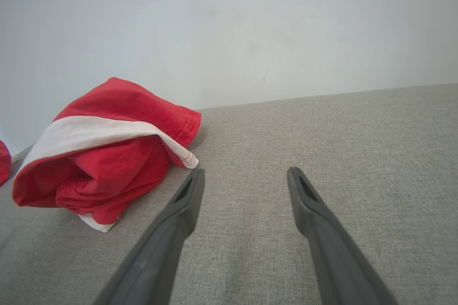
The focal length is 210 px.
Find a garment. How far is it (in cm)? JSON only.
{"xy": [107, 148], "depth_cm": 18.7}
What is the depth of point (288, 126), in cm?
29.4
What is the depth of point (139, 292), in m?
0.055
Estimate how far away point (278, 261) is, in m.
0.155
